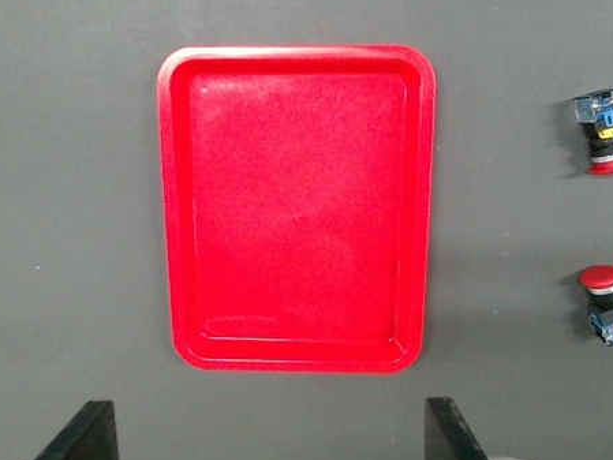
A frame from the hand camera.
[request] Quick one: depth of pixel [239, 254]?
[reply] 56.6 cm
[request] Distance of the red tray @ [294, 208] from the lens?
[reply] 55.2 cm
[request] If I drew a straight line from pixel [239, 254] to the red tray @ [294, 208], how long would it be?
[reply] 7.7 cm
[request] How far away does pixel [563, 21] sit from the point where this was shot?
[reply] 50.4 cm
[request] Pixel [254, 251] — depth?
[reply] 56.4 cm
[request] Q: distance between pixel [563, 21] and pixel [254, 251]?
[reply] 37.9 cm
